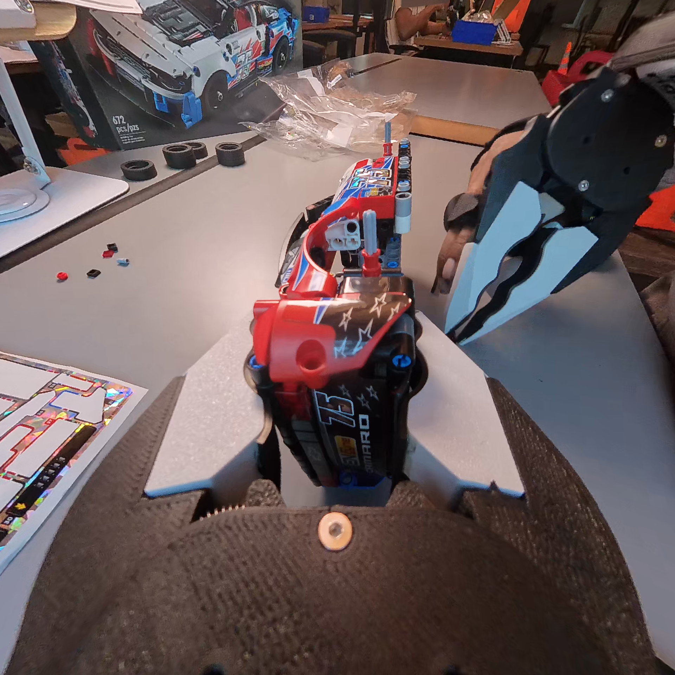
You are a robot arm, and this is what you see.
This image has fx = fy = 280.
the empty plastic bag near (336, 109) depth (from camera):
503 millimeters.
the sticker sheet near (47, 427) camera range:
170 millimeters.
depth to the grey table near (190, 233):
324 millimeters.
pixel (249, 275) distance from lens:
283 millimeters.
